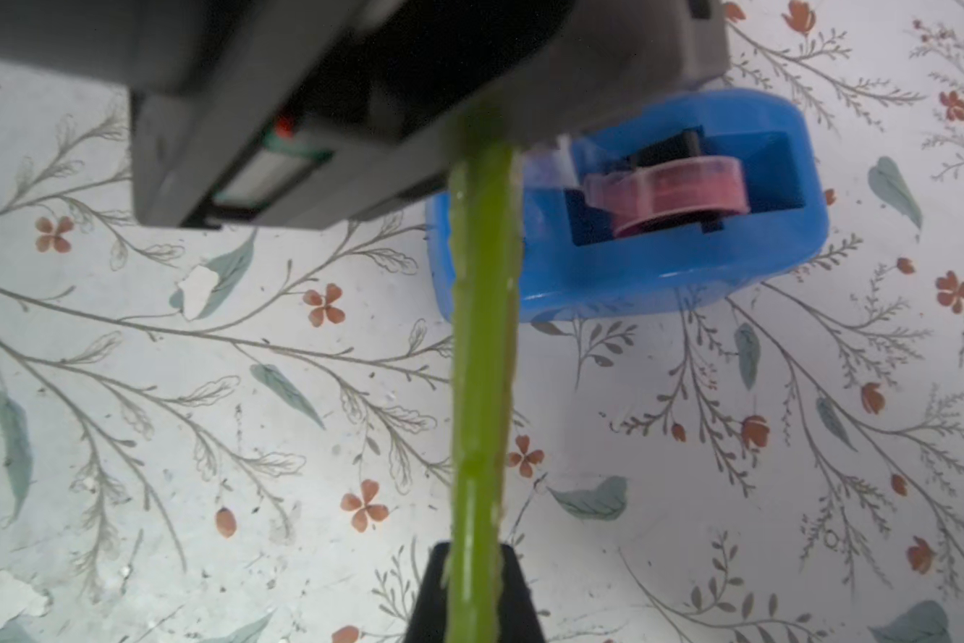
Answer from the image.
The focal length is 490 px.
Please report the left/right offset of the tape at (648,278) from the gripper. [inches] right: 1.8
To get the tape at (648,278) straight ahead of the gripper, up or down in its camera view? up
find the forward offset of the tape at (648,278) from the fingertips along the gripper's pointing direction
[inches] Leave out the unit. 2.3
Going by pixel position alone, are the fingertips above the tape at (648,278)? no
